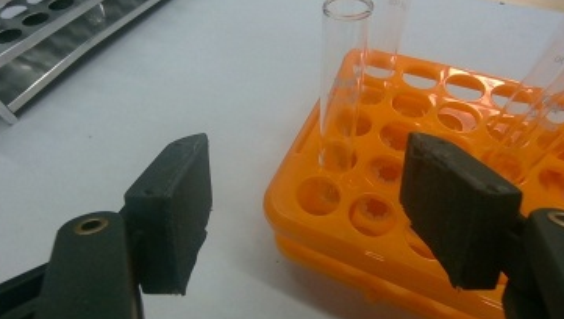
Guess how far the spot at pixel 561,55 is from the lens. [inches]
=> About 4.5 in
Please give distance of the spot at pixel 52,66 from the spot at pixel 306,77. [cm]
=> About 19.3 cm
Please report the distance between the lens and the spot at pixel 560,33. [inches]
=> About 4.5 in
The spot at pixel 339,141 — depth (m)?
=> About 0.137 m
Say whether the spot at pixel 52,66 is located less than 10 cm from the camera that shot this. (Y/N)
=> N
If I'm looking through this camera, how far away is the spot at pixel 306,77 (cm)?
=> About 25.9 cm
